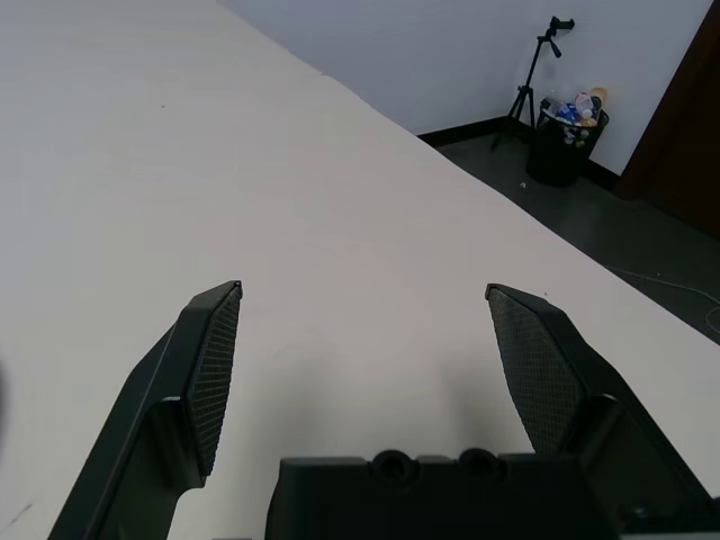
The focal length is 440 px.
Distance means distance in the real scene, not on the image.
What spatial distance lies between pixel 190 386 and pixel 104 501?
0.024 meters

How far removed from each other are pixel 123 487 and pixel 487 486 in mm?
55

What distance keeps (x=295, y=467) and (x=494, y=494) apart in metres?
0.027

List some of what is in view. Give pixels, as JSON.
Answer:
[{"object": "bin", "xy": [567, 129]}]

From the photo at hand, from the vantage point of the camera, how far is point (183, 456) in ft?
0.291

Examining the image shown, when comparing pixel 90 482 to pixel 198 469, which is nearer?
pixel 90 482

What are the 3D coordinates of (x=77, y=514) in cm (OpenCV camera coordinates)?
(-4.0, 3.5, 6.3)

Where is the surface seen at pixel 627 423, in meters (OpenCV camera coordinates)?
(0.050, 0.028, 0.080)

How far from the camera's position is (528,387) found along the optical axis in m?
0.109

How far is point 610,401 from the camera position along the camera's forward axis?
8.3 cm

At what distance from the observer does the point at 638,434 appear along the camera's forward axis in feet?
0.255

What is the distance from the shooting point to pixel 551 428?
0.097m

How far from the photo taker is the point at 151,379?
86mm

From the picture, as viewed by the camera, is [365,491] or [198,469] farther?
[198,469]

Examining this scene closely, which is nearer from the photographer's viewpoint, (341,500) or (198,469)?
(341,500)

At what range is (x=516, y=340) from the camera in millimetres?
116

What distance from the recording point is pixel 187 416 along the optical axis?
85 mm
